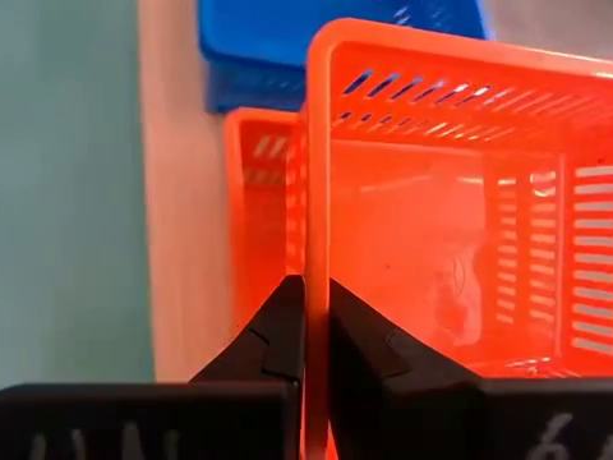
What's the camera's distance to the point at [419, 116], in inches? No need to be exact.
6 inches
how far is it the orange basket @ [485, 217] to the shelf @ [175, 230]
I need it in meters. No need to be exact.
0.14 meters
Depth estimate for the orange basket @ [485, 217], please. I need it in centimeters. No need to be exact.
19 centimeters
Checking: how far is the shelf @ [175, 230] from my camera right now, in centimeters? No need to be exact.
19 centimeters
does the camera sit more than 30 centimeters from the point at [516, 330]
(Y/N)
N
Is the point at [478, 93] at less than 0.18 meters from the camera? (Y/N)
Y
